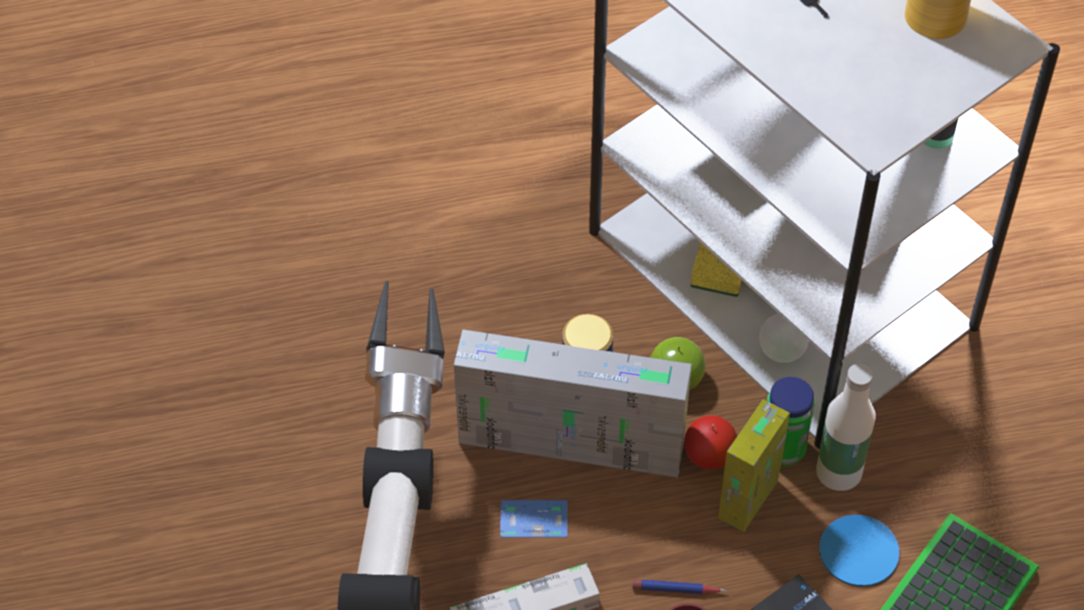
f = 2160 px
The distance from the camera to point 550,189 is 309 centimetres.
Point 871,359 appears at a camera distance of 291 centimetres.
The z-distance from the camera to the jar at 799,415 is 273 centimetres.
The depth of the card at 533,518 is 278 centimetres.
